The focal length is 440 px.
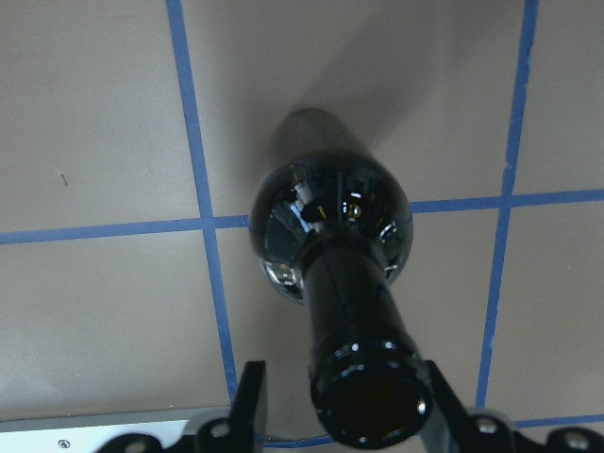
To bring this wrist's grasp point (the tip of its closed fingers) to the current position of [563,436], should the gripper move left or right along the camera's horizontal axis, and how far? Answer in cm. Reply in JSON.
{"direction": "right", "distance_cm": 5.0}

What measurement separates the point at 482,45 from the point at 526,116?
64mm

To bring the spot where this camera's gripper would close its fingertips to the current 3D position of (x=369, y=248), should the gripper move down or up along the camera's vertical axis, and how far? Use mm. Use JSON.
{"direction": "up", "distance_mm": 50}

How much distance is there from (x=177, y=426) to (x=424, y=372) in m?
0.378

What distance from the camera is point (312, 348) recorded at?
11.2 centimetres

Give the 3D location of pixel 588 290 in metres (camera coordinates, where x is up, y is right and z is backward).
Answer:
(-0.057, 0.251, -0.387)

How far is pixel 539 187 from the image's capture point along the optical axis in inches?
13.65

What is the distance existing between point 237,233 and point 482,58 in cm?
22.3

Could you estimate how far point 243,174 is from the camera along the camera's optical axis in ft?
1.091

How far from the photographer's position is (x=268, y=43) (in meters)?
0.298

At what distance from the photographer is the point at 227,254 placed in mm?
358

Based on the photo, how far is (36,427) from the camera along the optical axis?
1.356 ft

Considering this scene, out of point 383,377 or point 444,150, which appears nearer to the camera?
point 383,377

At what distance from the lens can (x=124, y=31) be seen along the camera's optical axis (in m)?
0.291

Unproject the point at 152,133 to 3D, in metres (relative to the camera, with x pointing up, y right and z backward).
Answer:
(0.067, -0.112, -0.318)

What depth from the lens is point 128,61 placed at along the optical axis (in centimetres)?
29.9

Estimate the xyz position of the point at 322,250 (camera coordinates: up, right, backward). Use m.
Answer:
(-0.009, 0.006, -0.153)

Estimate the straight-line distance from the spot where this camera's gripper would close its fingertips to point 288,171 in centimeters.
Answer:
8.7

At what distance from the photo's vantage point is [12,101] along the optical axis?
12.02 inches

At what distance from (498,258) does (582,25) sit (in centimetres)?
18.2

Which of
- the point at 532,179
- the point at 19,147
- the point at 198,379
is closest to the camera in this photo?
the point at 19,147

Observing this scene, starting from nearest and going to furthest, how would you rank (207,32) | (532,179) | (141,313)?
(207,32) < (532,179) < (141,313)

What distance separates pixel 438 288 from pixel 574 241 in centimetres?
11.9

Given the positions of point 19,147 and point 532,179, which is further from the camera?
point 532,179

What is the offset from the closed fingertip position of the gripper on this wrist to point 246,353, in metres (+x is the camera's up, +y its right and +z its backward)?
(-0.058, -0.066, -0.237)

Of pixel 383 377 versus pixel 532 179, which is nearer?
pixel 383 377

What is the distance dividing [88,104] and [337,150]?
21.3cm
